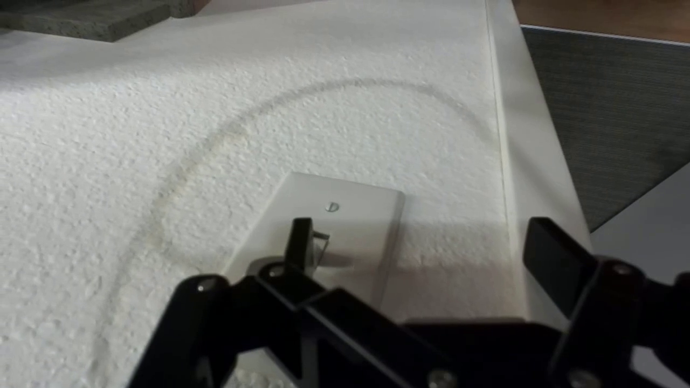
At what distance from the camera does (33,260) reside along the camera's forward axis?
0.572 feet

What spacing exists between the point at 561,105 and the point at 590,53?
172mm

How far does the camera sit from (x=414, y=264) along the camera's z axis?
181 millimetres

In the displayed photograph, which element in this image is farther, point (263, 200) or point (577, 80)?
point (577, 80)

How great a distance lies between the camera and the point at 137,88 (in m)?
0.319

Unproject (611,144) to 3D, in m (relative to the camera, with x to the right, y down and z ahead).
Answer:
(0.880, -0.170, 1.320)

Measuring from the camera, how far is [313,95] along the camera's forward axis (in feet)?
1.060

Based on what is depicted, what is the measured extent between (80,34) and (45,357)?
38.6 cm

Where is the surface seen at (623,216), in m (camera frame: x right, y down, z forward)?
(1.014, 0.081, 1.452)

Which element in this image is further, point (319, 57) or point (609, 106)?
point (609, 106)

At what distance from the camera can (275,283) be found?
10.9 centimetres

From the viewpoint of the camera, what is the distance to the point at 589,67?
119.7cm

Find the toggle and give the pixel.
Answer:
(318, 248)

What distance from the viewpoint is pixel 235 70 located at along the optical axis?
35.8 cm

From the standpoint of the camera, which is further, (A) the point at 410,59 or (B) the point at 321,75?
(A) the point at 410,59

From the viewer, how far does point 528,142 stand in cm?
26.1

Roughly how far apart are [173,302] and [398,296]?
95 mm

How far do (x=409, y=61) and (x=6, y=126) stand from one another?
1.082 feet
